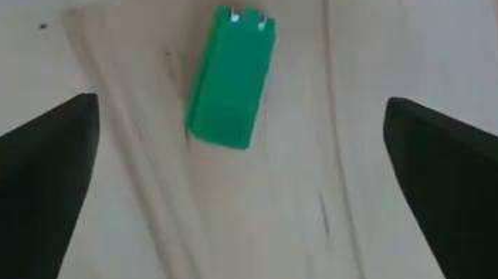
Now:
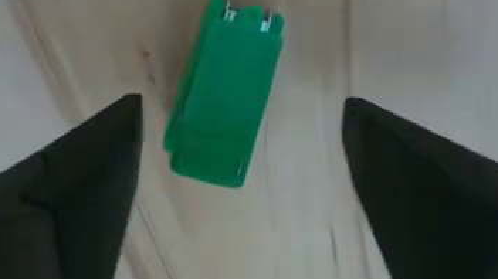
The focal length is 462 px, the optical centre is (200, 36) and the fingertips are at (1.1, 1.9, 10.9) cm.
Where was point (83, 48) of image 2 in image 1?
[117, 50]
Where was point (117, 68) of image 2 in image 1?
[144, 66]
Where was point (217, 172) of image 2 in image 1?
[226, 137]
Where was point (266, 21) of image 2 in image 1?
[262, 23]
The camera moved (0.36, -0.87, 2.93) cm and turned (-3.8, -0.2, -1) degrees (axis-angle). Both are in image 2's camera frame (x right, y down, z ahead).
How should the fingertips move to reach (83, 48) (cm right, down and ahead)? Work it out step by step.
In image 1: (117, 50)
Lens distortion: small
Without the rotation = (117, 50) rotated by (3.8, 0.2, 1) degrees = (119, 18)
Shift in x = 119 - 83 = 36 px
Pixels from centre = 119 - 200 = -81 px
Depth = (focal length × move right - pixels from centre × move ahead) / shift = (462 × 0.36 - (-81) × 2.93) / 36 = (166.32 - (-237.33)) / 36 = 403.65 / 36 = 11.2 cm
Right of the camera = (x - centre x) × depth / focal length = (83 - 200) × 11.2 / 462 = -2.8 cm
Down from the camera = (y - centre y) × depth / focal length = (48 - 36) × 11.2 / 462 = 0.3 cm
From the fingertips = (right, down, depth) - fingertips = (-2.8, 0.3, 11.2) - (1.1, 1.9, 10.9) = (-3.9, -1.6, 0.3) cm
Between the fingers? maybe
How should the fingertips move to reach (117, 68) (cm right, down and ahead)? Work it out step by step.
In image 1: (144, 66)
Lens distortion: small
Without the rotation = (144, 66) rotated by (3.8, 0.2, 1) degrees = (146, 34)
Shift in y = 34 - 68 = -34 px
Pixels from centre = 34 - 36 = -2 px
Depth = (focal length × move down - pixels from centre × move ahead) / shift = (462 × (-0.87) - (-2) × 2.93) / (-34) = (-401.94 - (-5.86)) / (-34) = -396.08 / (-34) = 11.6 cm
Right of the camera = (x - centre x) × depth / focal length = (117 - 200) × 11.6 / 462 = -2.1 cm
Down from the camera = (y - centre y) × depth / focal length = (68 - 36) × 11.6 / 462 = 0.8 cm
From the fingertips = (right, down, depth) - fingertips = (-2.1, 0.8, 11.6) - (1.1, 1.9, 10.9) = (-3.2, -1.1, 0.7) cm
Between the fingers? maybe
